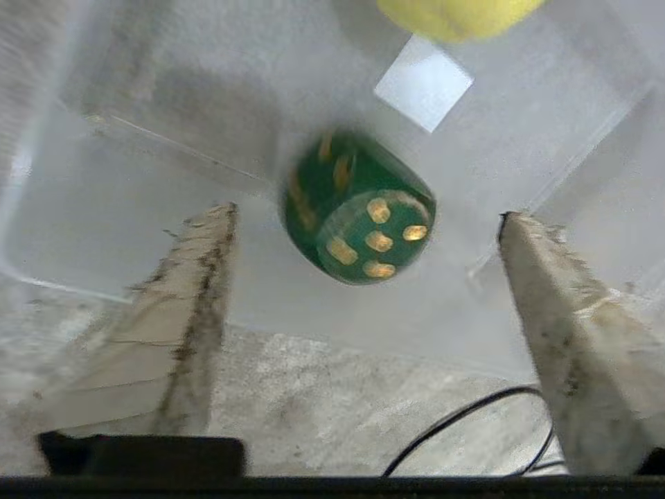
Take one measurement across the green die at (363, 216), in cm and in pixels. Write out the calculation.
Real size ≈ 6.6 cm
Edges: (297, 165), (414, 257)
Size in pixels = √((414 − 297)² + (257 − 165)²) = 149 px
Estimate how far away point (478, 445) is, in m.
0.512
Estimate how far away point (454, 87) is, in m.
0.213
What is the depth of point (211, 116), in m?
0.183
